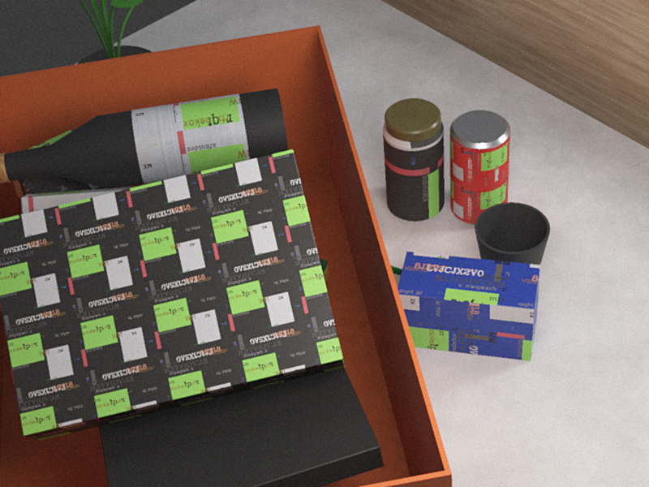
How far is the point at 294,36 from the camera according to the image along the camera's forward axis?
1.345m

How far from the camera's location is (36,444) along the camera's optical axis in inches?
48.80

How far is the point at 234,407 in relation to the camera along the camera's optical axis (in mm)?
1086

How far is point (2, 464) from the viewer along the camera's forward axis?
48.22 inches

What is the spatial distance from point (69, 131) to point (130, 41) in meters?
0.437

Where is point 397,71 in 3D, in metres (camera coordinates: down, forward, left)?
(-0.227, 1.639, -0.097)

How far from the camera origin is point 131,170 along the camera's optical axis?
124.0 cm

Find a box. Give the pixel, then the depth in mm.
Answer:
(470, 304), 1230 mm

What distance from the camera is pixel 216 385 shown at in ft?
3.458

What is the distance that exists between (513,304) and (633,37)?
453 millimetres

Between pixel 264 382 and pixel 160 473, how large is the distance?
12.0 centimetres

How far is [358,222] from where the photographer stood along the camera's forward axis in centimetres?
124.8

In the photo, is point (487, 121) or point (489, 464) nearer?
point (489, 464)

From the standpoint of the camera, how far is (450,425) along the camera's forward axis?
1.220 m

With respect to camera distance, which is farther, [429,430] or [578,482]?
[578,482]

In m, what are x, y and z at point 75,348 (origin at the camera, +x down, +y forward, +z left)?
(0.091, 1.068, 0.215)

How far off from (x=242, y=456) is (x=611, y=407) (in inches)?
15.68

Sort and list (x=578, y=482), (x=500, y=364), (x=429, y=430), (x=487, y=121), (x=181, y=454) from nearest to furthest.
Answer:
(x=429, y=430)
(x=181, y=454)
(x=578, y=482)
(x=500, y=364)
(x=487, y=121)
